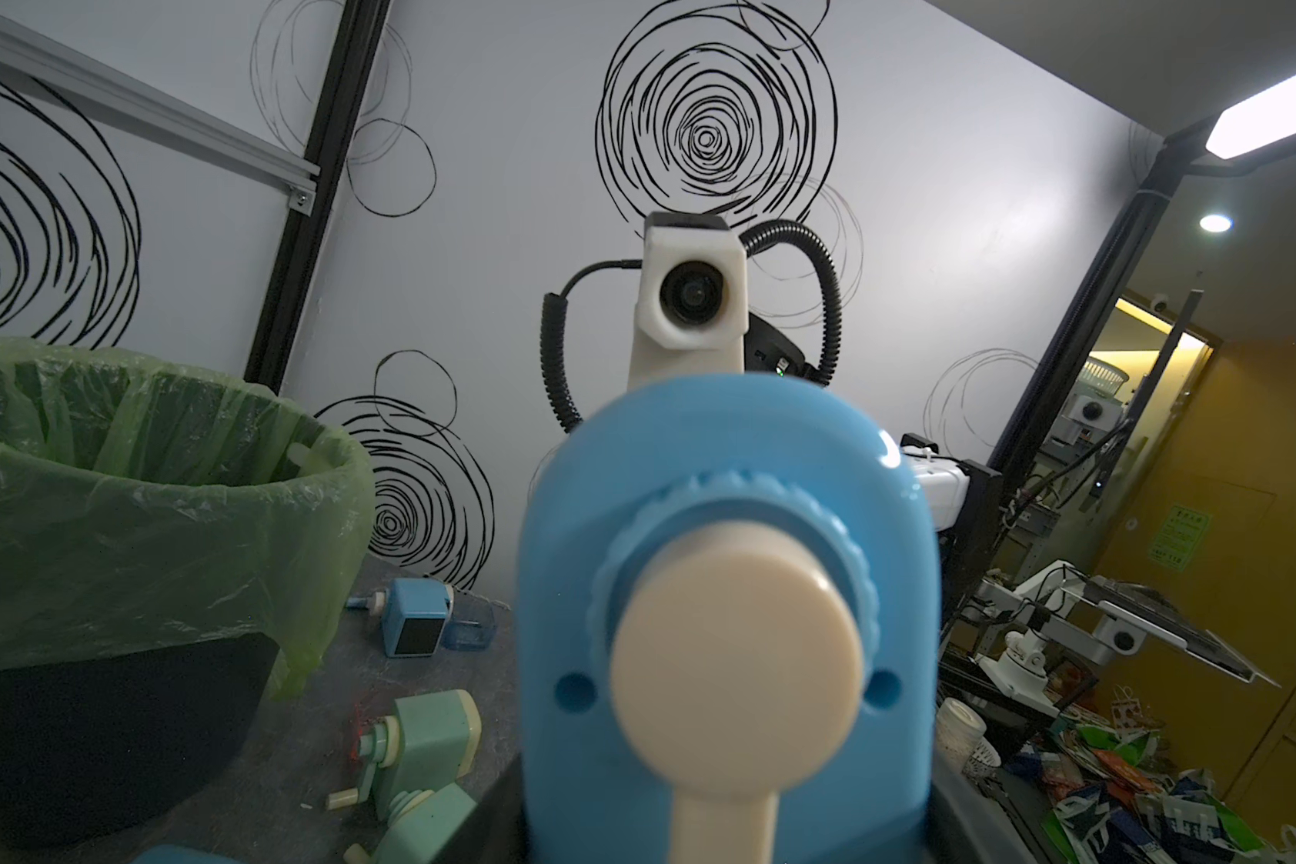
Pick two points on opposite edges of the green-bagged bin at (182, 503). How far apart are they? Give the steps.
True size ≈ 24.6 cm
Edge pixels: (181, 365), (181, 722)
Size in pixels = 722 - 365 = 357 px
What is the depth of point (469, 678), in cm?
59.3
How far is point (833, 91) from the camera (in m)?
0.685
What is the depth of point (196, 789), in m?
0.377
